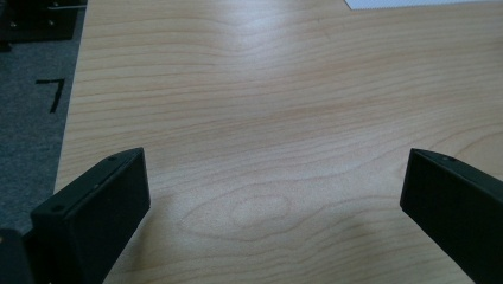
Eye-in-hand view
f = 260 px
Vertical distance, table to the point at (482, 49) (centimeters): 0
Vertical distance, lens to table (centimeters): 10
